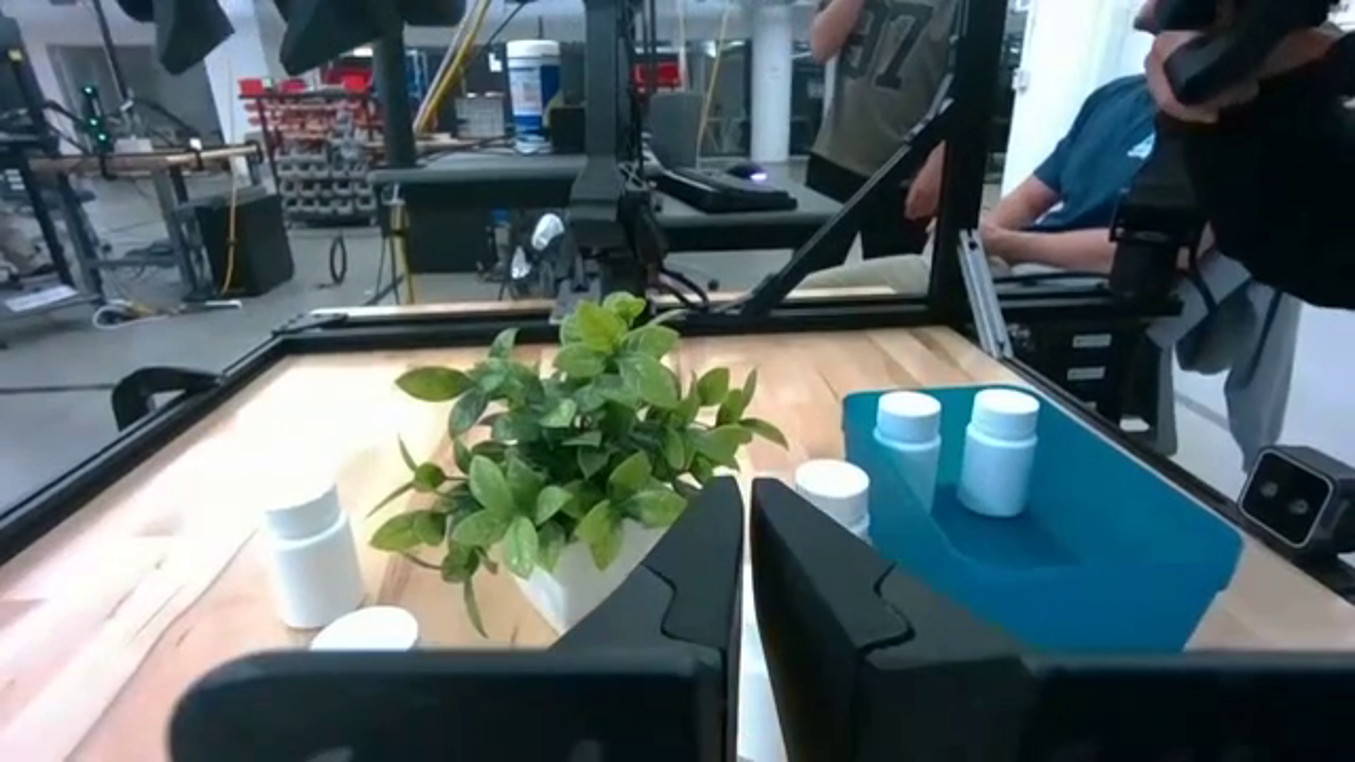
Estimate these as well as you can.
If the bottle located at column 1000, row 434 and the plant traded places, would the bottle located at column 1000, row 434 end up to the left or right of the plant?
Left

If the bottle located at column 1000, row 434 were perfectly sharp in this shot, would any blur on the round cap located at column 377, row 627 come from it being behind the focus or in front of the focus?
In front of the focus

After mirroring the image left-to-right, would the bottle located at column 1000, row 434 sit to the right or left of the plant?
Left

If the robot collected items in top-down order as shown in the photo, which of the plant or the round cap located at column 377, row 627 would be collected earlier?
The plant

Compared with panning right, does panning the camera left carry less or more chance of the teal basket located at column 1097, row 572 blocking the middle of the view?
Less

